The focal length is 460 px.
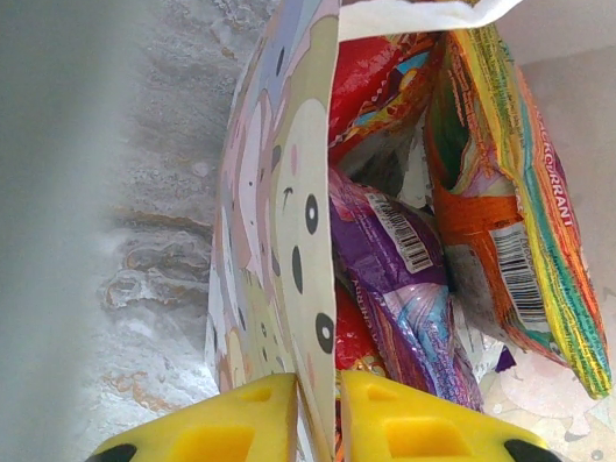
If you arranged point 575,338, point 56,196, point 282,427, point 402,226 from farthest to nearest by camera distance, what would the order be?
point 56,196
point 402,226
point 575,338
point 282,427

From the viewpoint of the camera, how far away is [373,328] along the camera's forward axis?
0.172m

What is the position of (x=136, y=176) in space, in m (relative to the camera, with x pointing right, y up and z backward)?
(-0.113, 0.036, -0.302)

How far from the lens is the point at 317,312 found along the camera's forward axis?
3.04 inches

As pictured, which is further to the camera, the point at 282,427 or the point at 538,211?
the point at 538,211

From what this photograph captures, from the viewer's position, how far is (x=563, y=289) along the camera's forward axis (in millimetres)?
140

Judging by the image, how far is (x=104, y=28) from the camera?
0.946ft

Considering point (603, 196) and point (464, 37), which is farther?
point (603, 196)

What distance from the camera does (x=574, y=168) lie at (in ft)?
0.670

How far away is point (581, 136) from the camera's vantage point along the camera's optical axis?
196 mm

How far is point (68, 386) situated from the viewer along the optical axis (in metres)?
0.300

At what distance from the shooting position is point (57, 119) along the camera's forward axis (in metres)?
0.285

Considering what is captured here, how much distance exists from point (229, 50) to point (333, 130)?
0.190 m

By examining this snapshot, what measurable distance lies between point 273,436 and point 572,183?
0.197m

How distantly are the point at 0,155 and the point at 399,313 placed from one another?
25.9cm

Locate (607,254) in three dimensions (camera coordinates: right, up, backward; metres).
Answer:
(0.134, -0.010, -0.203)

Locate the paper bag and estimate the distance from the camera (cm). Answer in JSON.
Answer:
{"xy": [275, 176], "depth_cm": 10.0}

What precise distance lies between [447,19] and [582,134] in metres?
0.102
